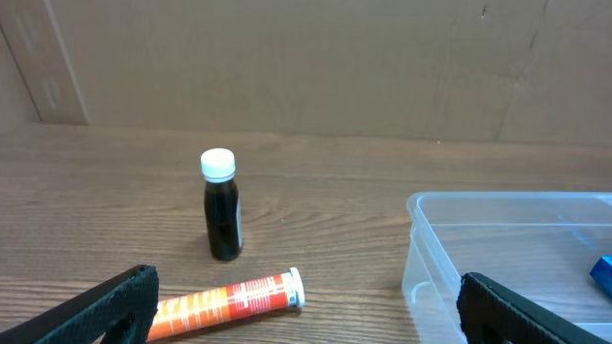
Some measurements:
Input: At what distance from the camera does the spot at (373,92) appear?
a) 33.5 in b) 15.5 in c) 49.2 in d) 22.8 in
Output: d
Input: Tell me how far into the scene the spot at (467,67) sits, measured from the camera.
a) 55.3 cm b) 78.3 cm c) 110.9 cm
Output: a
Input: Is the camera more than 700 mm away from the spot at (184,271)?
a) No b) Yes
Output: a
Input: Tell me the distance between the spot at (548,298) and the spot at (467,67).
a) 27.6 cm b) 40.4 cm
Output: b
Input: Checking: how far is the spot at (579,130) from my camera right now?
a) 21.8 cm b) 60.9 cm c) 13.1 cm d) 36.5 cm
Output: b
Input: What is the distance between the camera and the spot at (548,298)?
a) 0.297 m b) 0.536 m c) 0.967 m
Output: a
